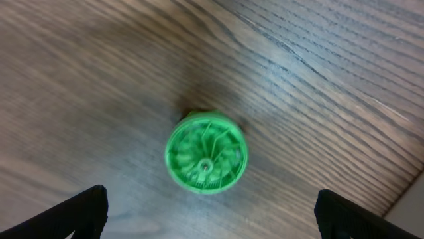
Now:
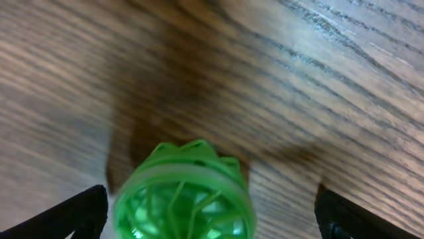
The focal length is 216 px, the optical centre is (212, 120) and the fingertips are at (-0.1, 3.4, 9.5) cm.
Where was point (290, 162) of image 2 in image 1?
[268, 127]
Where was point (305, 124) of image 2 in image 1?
[277, 103]
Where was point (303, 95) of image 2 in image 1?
[276, 86]
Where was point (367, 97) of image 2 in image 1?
[311, 89]
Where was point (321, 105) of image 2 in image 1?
[286, 92]
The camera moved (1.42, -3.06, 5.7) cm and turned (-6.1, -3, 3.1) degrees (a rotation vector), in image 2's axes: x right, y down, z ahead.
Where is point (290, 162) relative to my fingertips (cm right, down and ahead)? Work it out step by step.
In image 1: (268, 127)
Lens distortion: small
Corrected for the turn = (268, 127) rotated by (6.1, 3, -3.1) degrees = (280, 100)
Parallax in y = 100 - 162 = -62 px
Pixels from centre = 100 - 120 = -20 px
Depth = (focal length * move down - pixels from centre * move ahead) / parallax = (216 * (-3.06) - (-20) * 5.7) / (-62) = (-660.96 - (-114)) / (-62) = -546.96 / (-62) = 8.8 cm
Right of the camera = (x - centre x) * depth / focal length = (290 - 212) * 8.8 / 216 = 3.2 cm
Down from the camera = (y - centre y) * depth / focal length = (162 - 120) * 8.8 / 216 = 1.7 cm
Offset = (right, down, depth) - fingertips = (3.2, 1.7, 8.8) - (-0.1, 3.4, 9.5) = (3.3, -1.7, -0.7) cm
Between the fingers? no
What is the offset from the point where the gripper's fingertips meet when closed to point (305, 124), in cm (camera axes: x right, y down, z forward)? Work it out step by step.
In image 1: (277, 103)
Lens distortion: small
Corrected for the turn = (277, 103) rotated by (6.1, 3, -3.1) degrees = (289, 75)
Parallax in y = 75 - 124 = -49 px
Pixels from centre = 75 - 120 = -45 px
Depth = (focal length * move down - pixels from centre * move ahead) / parallax = (216 * (-3.06) - (-45) * 5.7) / (-49) = (-660.96 - (-256.5)) / (-49) = -404.46 / (-49) = 8.3 cm
Right of the camera = (x - centre x) * depth / focal length = (305 - 212) * 8.3 / 216 = 3.6 cm
Down from the camera = (y - centre y) * depth / focal length = (124 - 120) * 8.3 / 216 = 0.2 cm
Offset = (right, down, depth) - fingertips = (3.6, 0.2, 8.3) - (-0.1, 3.4, 9.5) = (3.7, -3.2, -1.2) cm
Between the fingers? no
